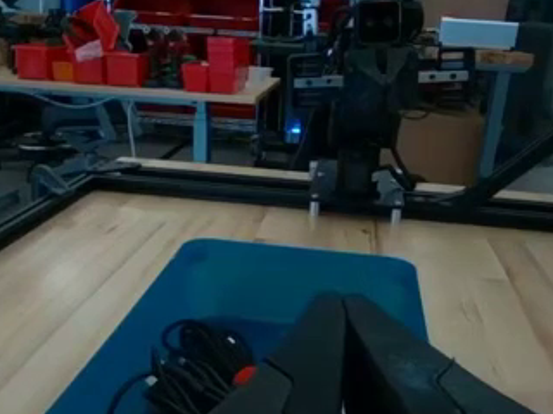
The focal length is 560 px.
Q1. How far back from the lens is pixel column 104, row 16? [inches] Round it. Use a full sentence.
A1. Pixel column 104, row 16 has a depth from the camera of 91 in.

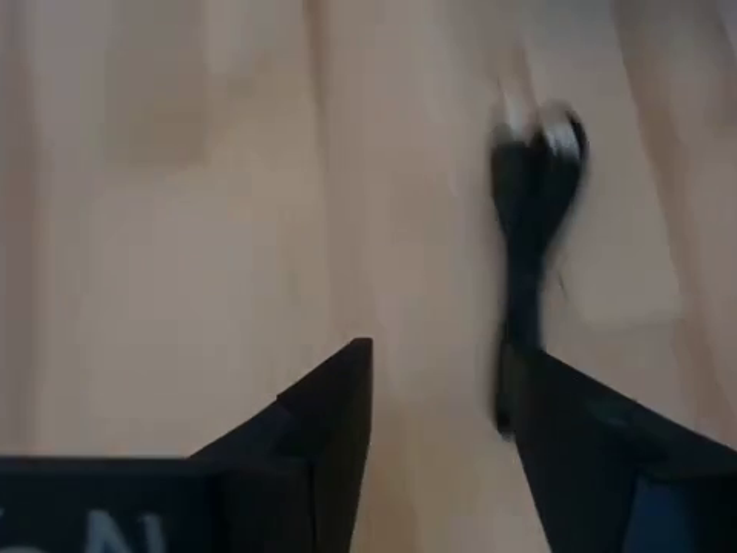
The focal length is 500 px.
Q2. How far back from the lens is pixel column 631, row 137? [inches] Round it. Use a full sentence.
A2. Pixel column 631, row 137 has a depth from the camera of 8 in.

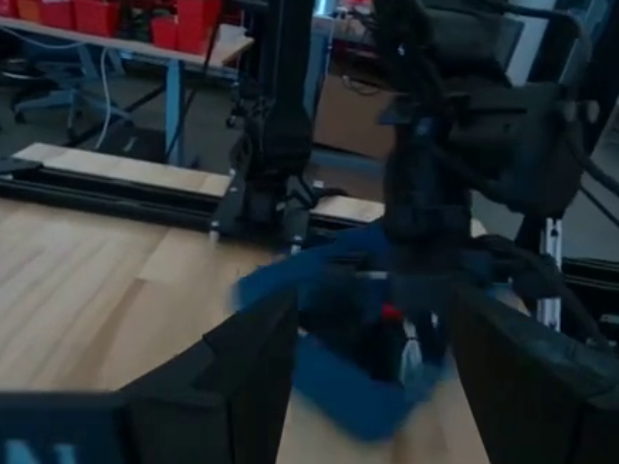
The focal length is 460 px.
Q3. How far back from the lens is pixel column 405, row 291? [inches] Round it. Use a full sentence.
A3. Pixel column 405, row 291 has a depth from the camera of 12 in.

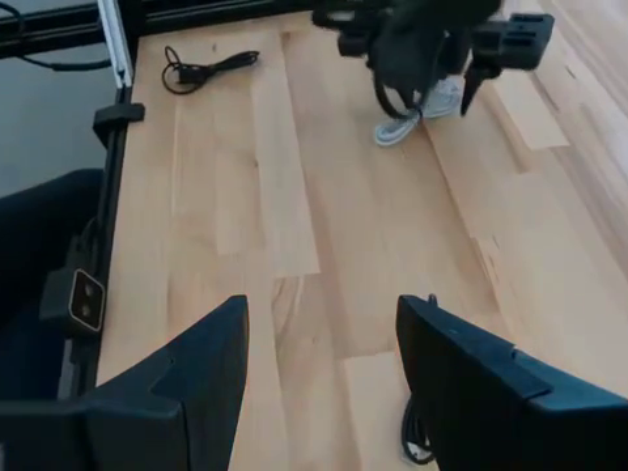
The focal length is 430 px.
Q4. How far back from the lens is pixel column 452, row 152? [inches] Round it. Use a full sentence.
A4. Pixel column 452, row 152 has a depth from the camera of 18 in.

